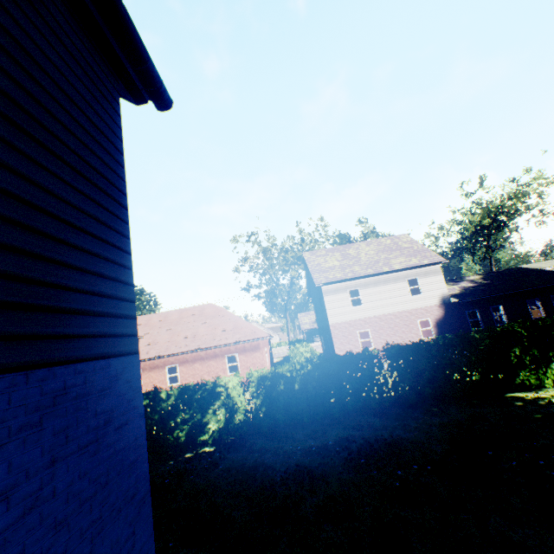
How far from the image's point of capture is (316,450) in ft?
26.5

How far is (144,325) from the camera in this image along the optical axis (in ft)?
90.0

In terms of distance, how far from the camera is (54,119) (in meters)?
2.11

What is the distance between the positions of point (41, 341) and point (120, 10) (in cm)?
318

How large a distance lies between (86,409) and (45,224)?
1.28 m

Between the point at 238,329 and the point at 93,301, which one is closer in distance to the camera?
the point at 93,301

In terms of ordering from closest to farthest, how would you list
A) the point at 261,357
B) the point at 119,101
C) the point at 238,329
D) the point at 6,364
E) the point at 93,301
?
the point at 6,364, the point at 93,301, the point at 119,101, the point at 261,357, the point at 238,329

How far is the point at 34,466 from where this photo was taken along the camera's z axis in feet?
4.84

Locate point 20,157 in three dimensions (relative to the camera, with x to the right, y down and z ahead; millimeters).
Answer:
(-1619, -756, 1747)

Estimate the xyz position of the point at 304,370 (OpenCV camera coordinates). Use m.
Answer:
(1.01, 3.48, 10.27)

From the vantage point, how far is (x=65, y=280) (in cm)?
193

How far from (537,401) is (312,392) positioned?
7024mm

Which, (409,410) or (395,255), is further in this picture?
(395,255)

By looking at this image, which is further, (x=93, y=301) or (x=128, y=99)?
(x=128, y=99)

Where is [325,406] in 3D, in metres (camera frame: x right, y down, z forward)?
(1.83, 4.84, 10.37)

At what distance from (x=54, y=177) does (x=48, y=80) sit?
810mm

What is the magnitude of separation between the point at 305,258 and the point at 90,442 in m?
26.9

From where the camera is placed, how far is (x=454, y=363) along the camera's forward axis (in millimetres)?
9898

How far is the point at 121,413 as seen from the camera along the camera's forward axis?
88.9 inches

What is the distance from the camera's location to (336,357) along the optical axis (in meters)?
10.4

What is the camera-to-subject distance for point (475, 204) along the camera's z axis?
35688 mm

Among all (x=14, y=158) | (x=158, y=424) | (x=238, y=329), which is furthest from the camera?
(x=238, y=329)

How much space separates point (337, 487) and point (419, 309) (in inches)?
785
